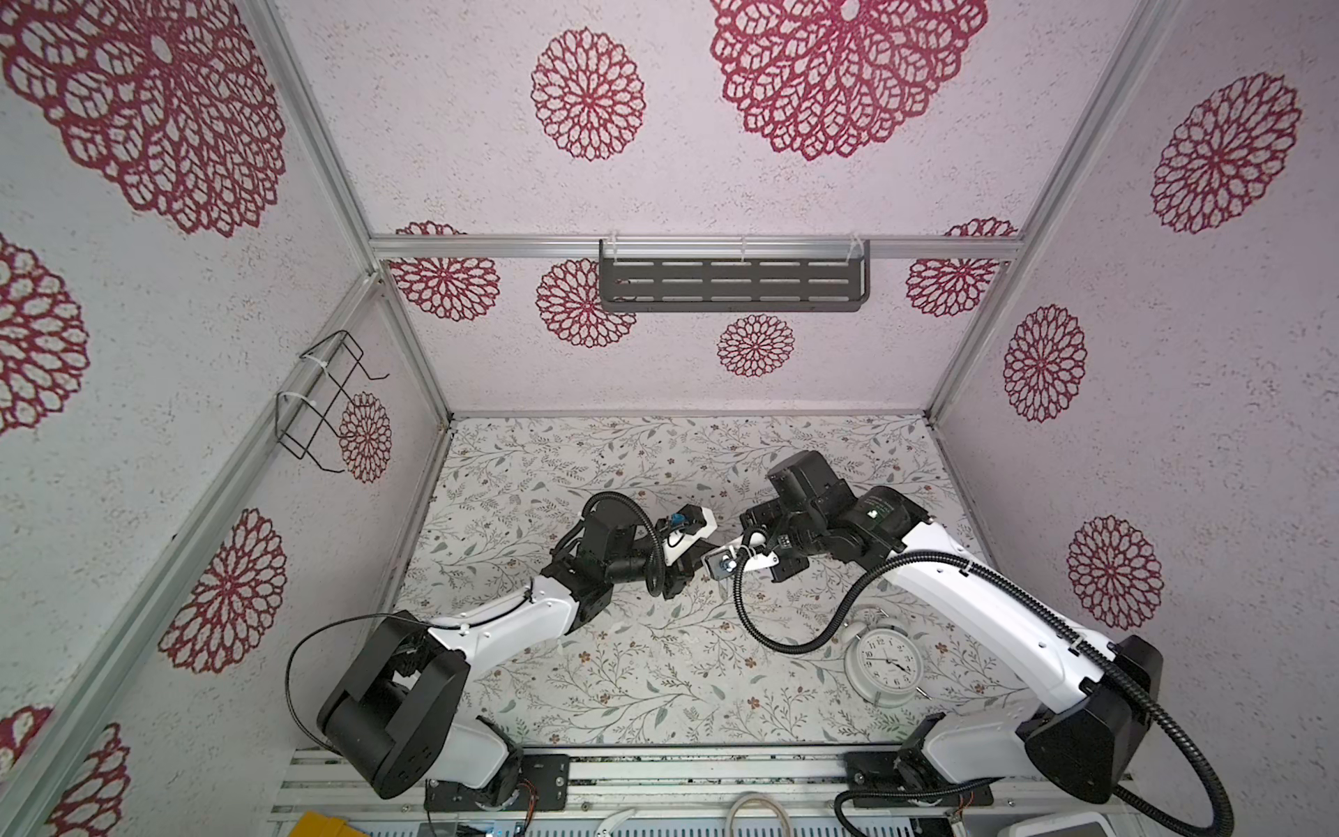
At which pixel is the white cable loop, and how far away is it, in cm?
(731, 810), 72.0 cm
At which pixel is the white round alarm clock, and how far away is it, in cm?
(883, 666), 82.6 cm
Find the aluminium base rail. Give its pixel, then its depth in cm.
(618, 784), 77.0 cm
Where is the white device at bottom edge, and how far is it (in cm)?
(1085, 824), 68.7 cm
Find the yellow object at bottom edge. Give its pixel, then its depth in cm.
(312, 823), 70.9 cm
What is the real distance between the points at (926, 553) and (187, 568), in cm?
77.6
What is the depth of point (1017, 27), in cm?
72.2
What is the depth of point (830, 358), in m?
1.173
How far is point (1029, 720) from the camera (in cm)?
48.6
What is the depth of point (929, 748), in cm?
63.6
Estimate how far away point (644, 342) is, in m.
1.131
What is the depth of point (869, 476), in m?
1.129
